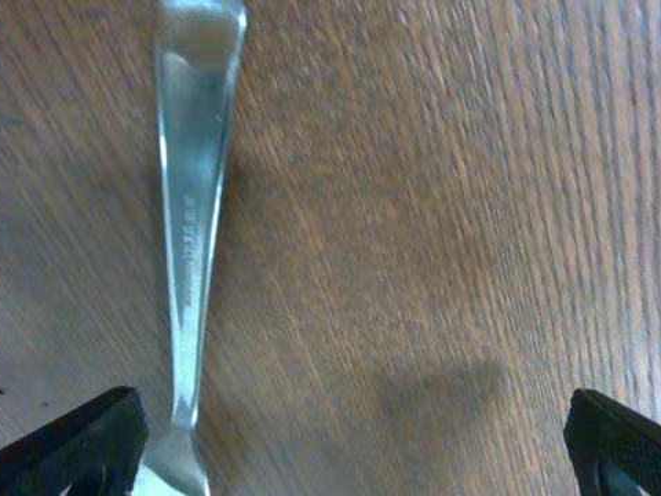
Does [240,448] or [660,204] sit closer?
[660,204]

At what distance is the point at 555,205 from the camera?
0.313ft

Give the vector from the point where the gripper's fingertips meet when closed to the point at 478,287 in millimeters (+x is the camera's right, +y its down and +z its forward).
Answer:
(32, -25, 13)

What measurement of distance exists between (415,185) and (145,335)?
9.4 cm

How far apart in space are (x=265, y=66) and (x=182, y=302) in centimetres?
6.4

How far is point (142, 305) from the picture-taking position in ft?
0.438

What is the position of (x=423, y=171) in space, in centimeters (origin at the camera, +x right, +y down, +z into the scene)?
(2.1, -1.7, 9.9)

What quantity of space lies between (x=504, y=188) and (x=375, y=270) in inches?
1.43

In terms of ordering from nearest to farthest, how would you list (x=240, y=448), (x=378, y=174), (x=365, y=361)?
(x=378, y=174)
(x=365, y=361)
(x=240, y=448)

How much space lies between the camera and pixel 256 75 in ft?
0.321

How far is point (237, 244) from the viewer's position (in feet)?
0.385

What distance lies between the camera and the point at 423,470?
5.43 inches

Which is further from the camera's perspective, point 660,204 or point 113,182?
point 113,182

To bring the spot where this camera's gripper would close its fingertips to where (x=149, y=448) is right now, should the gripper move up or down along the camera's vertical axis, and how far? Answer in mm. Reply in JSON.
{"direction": "down", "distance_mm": 32}

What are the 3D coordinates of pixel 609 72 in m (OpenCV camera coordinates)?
(0.054, -0.034, 0.083)

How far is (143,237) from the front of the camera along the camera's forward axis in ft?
0.404

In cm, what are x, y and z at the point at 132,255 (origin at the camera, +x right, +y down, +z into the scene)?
(-5.5, 0.2, 12.6)

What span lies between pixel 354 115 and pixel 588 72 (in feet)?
0.153

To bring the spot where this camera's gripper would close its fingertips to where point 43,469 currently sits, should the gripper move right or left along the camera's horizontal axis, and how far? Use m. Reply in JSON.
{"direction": "left", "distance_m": 0.047}

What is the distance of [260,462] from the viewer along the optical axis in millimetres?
152

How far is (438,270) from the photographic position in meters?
0.108

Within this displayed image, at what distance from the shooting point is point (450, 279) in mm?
108

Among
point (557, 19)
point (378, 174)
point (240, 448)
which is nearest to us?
point (557, 19)

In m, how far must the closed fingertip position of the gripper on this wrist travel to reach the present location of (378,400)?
0.038

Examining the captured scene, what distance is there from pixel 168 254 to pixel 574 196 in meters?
0.098

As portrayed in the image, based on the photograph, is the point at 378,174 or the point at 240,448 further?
the point at 240,448

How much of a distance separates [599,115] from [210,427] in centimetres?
14.3
